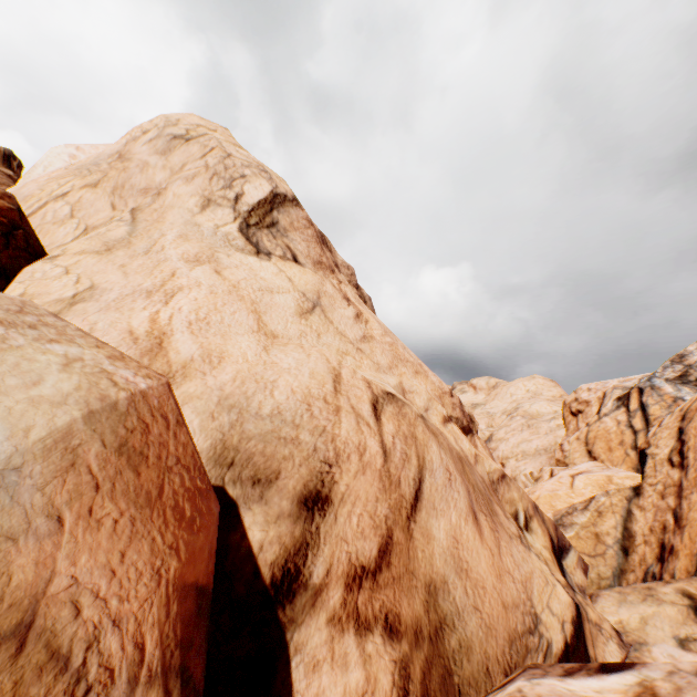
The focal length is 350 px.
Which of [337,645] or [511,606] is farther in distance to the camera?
[511,606]

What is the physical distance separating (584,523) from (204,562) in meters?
21.0

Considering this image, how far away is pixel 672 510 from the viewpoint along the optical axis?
14050 mm

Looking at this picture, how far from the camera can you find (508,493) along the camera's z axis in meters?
7.80

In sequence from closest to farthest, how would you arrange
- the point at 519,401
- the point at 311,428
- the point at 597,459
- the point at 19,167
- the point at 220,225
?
the point at 311,428
the point at 220,225
the point at 597,459
the point at 19,167
the point at 519,401

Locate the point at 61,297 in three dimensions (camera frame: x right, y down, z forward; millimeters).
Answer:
(-4255, -763, 5254)

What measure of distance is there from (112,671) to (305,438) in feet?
9.08

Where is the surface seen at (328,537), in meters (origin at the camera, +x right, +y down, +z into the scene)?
(-0.22, 2.06, 3.87)

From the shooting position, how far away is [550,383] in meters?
46.9

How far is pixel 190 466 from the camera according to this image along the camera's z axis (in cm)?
283

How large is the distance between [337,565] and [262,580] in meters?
0.81

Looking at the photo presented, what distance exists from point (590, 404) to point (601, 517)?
16.1m

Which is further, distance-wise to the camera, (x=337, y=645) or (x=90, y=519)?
(x=337, y=645)

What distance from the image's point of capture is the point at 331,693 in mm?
3290

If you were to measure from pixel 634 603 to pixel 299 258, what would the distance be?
42.1 ft

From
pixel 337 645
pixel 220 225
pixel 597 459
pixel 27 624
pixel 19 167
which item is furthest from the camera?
pixel 19 167

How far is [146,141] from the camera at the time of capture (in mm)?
9738

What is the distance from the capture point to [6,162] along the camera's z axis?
1112 inches

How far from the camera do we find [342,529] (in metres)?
4.02

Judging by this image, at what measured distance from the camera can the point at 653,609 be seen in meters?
9.20

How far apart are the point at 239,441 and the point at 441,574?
3163 millimetres

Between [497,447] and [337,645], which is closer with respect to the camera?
[337,645]

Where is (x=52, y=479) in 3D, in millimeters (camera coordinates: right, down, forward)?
(-1723, 763, 2070)
